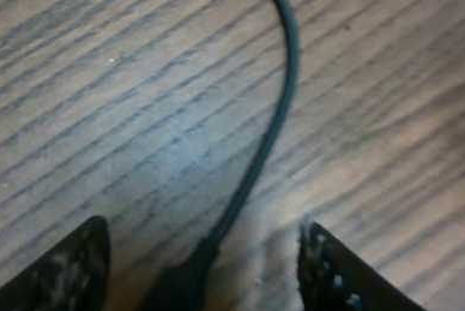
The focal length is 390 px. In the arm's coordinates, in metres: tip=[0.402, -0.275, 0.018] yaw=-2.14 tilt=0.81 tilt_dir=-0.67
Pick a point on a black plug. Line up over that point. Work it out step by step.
Black plug: at (175, 298)
Spot straight below the gripper: (199, 240)
Offset right in the picture ≈ -0.006 m
Offset up in the picture ≈ -0.016 m
Picture right, in the arm's axes = (cos(yaw), sin(yaw)) = (cos(-2.14), sin(-2.14)) = (-0.539, -0.842)
Picture up, in the arm's axes = (-sin(yaw), cos(yaw)) = (0.842, -0.539)
Move = offset right × picture right + offset up × picture up = -0.006 × (-0.539, -0.842) + (-0.016) × (0.842, -0.539) = (-0.010, 0.014) m
New position = tip + move = (0.402, -0.275) + (-0.010, 0.014) = (0.392, -0.261) m
Distance to move = √((-0.010)² + 0.014²) = 0.017 m
Lined up before moving (within 0.02 m)? 0.017 < 0.02, so yes
